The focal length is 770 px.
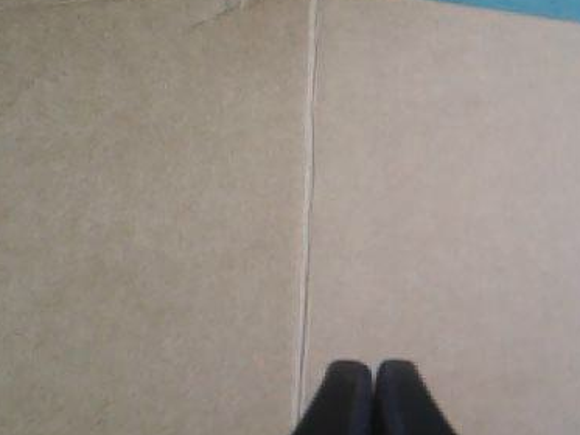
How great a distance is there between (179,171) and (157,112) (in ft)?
0.075

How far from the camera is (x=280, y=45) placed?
0.822 ft

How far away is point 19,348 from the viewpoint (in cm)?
23.9

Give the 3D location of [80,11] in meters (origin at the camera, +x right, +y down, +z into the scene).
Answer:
(-0.071, -0.071, 0.273)

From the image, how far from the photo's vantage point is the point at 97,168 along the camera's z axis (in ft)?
0.825

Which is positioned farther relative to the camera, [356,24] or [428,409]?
[356,24]

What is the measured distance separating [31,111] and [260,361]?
0.382ft

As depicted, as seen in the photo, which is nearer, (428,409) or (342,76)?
(428,409)

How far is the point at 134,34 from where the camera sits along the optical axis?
265 millimetres

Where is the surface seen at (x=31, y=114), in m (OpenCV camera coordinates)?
(-0.084, -0.034, 0.264)

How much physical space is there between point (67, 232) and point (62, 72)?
5.7 centimetres

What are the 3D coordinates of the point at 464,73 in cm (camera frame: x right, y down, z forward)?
(5.3, -4.4, 23.2)

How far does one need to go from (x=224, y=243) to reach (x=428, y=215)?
62mm

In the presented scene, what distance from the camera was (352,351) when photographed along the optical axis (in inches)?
8.45

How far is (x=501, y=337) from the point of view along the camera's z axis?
0.206 m

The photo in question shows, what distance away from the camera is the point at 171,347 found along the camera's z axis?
0.228 m

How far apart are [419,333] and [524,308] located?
0.098 ft

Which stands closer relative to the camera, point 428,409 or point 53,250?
point 428,409

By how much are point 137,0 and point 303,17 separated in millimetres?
59

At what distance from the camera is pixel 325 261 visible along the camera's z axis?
224 mm

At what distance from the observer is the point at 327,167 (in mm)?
233
